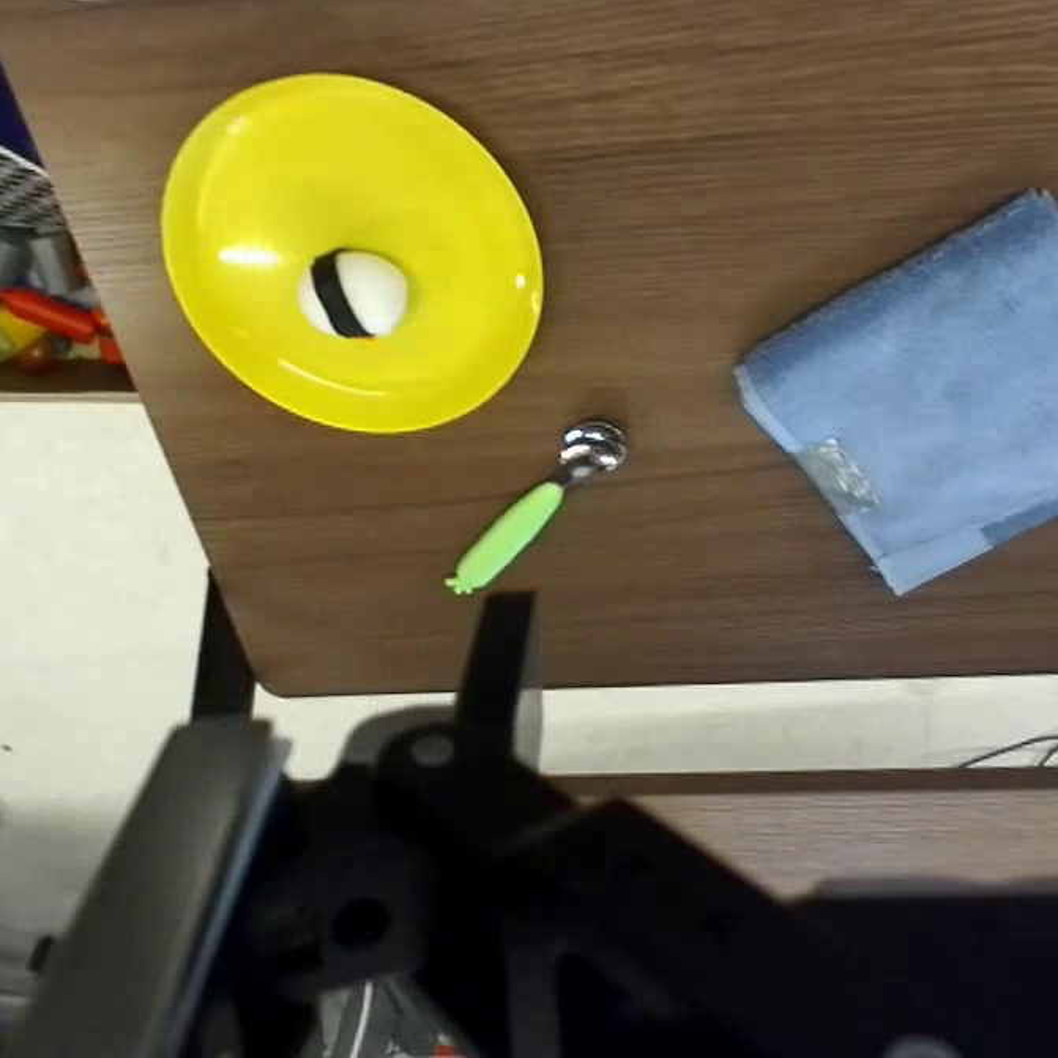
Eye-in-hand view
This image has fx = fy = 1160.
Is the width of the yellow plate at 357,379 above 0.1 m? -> Yes
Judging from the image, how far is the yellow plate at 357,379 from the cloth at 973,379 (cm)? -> ~32.4 cm
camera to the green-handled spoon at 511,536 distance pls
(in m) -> 0.676 m.
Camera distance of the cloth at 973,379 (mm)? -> That's 572 mm.
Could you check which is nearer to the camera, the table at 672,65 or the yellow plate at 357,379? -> The table, it seems.
